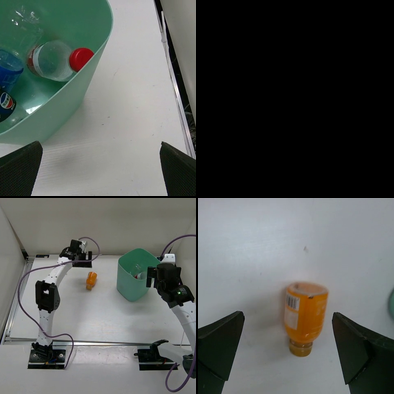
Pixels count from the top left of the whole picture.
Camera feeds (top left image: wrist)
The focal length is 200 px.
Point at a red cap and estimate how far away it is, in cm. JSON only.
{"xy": [81, 58], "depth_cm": 23.4}
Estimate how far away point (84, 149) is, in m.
0.43
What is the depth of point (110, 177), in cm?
42.9
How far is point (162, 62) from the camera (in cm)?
50.5
